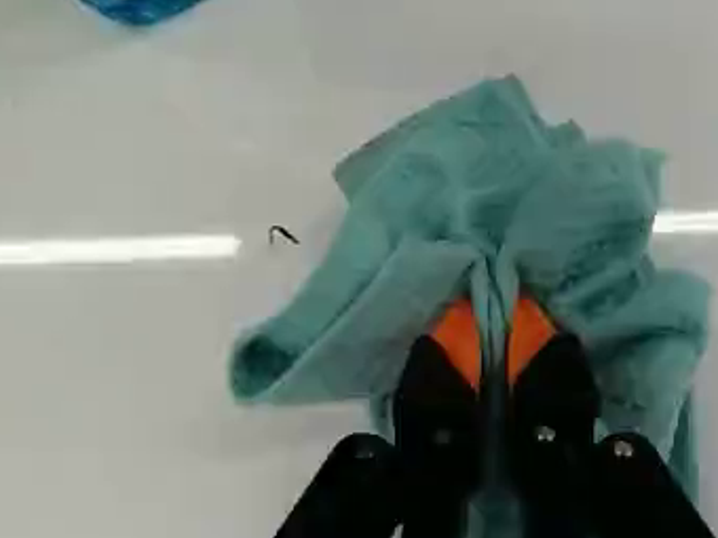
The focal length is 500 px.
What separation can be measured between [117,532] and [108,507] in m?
0.01

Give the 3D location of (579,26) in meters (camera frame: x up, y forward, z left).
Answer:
(0.135, 0.250, -0.119)

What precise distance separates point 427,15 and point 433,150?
0.532 ft

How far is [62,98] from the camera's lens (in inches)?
12.08

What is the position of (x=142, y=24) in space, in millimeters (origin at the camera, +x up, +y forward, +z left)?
(139, 312, 118)

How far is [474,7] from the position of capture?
0.27 metres

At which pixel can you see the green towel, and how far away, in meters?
(524, 205), 0.140 meters

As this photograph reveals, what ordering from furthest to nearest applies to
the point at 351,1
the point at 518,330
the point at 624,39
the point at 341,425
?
the point at 351,1 → the point at 624,39 → the point at 341,425 → the point at 518,330

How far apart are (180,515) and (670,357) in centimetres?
19.2

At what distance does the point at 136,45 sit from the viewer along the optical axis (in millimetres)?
308

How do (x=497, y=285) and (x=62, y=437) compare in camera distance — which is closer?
(x=497, y=285)

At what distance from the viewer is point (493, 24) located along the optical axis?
0.26 m

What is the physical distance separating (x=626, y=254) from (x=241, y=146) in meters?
0.20

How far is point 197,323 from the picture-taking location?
0.25m

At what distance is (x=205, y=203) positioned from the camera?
0.873 ft

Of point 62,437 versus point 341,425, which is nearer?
point 341,425

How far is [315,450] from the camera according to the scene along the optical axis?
8.56 inches

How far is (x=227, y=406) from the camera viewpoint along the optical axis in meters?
0.23
